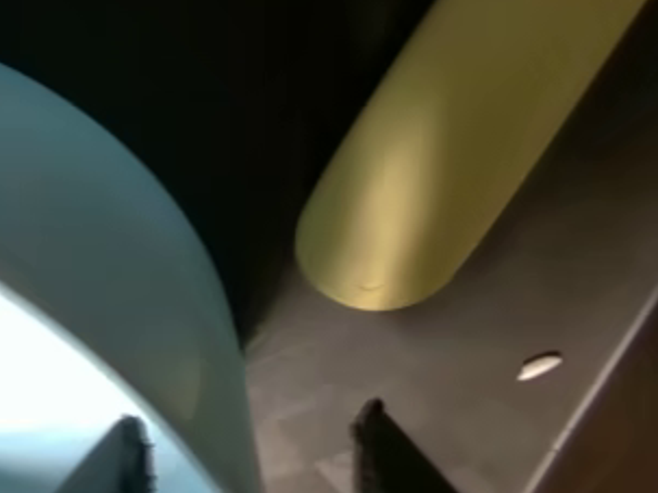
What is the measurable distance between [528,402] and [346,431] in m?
0.030

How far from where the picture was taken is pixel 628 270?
102 mm

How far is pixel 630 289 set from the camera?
104 millimetres

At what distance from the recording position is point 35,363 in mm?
113

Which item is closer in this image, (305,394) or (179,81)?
(179,81)

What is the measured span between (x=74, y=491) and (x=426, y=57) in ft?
0.190

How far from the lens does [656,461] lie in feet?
0.377

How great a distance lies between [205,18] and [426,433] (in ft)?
0.252

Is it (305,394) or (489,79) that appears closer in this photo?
(489,79)

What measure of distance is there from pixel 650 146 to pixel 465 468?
0.208ft

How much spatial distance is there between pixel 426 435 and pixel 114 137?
0.233 feet

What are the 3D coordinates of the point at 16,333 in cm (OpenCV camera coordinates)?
(-5.1, 1.4, 10.9)

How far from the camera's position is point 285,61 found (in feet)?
0.282

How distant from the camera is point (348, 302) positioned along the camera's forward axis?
98 millimetres

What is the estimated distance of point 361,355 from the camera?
11.3 cm

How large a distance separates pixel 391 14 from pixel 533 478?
85 millimetres

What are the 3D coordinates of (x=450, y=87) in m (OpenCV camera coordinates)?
(0.013, -0.017, 0.076)

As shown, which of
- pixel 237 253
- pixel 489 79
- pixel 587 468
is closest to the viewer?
pixel 489 79

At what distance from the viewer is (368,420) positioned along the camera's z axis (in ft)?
0.298

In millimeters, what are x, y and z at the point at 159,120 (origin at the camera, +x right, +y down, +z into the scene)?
(-22, -17, 90)

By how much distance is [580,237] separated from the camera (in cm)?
9.9

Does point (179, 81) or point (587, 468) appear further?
point (587, 468)

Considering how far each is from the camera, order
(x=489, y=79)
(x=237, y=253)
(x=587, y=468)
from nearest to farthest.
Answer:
(x=489, y=79), (x=237, y=253), (x=587, y=468)
